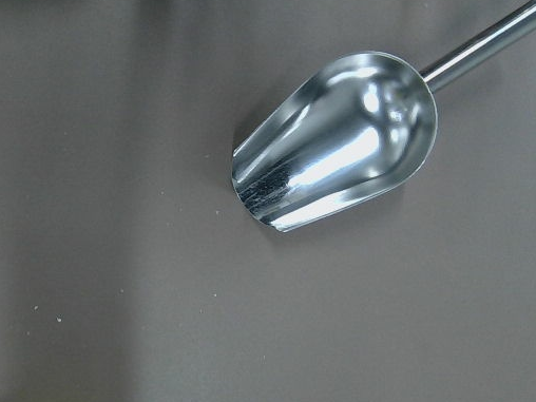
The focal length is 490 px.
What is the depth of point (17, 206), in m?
0.364
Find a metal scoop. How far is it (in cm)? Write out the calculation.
Location: (353, 133)
Endpoints: (351, 55), (432, 146)
Size in pixels = √((432 − 351)² + (146 − 55)²) = 122 px
Real size ≈ 8.4 cm
Depth = focal length × real size ÷ size in pixels = 490 × 8.4 ÷ 122 = 33.7 cm
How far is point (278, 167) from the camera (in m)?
0.357
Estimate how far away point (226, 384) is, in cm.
38.1
